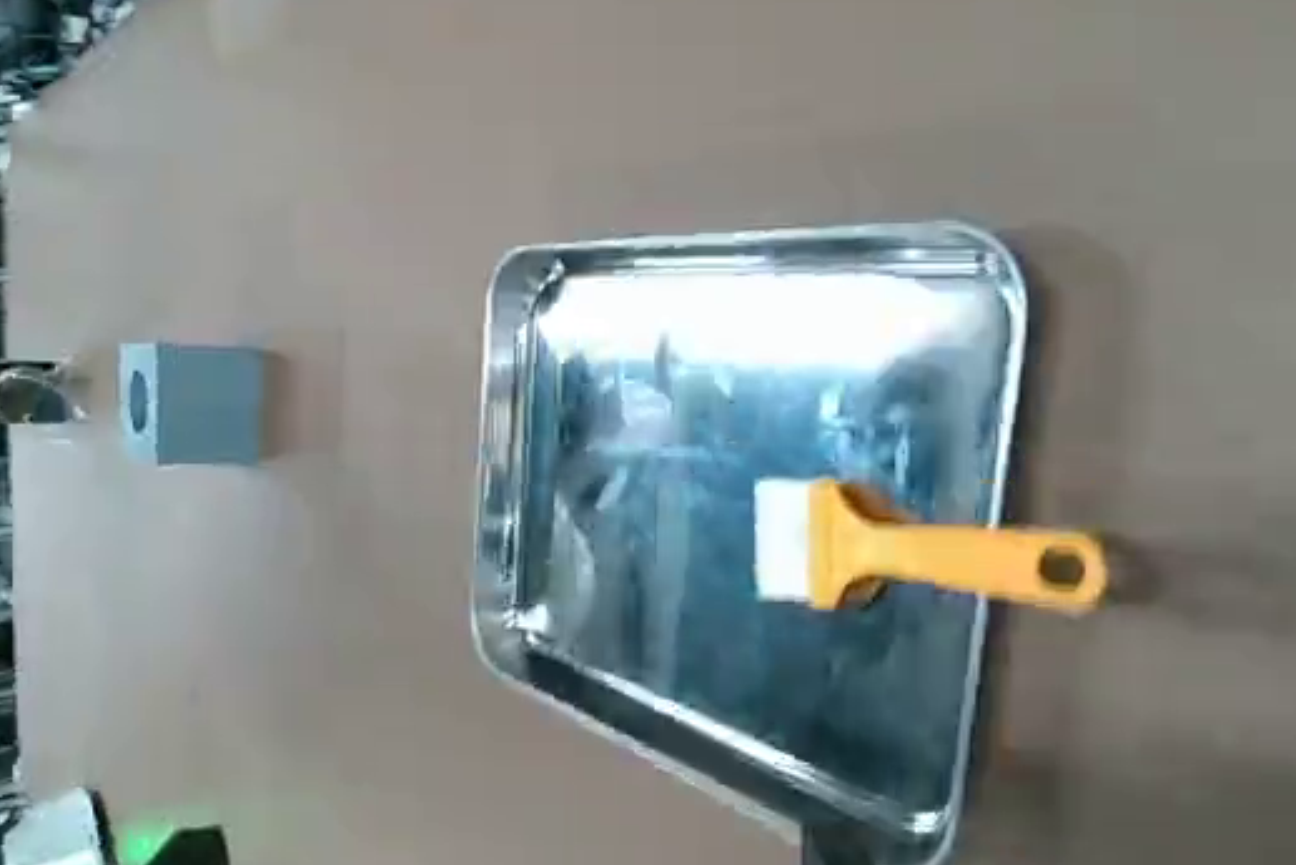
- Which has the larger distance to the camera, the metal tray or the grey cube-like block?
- The grey cube-like block
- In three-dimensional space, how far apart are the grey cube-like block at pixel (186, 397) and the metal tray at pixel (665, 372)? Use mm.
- 453 millimetres
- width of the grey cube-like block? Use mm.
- 112 millimetres
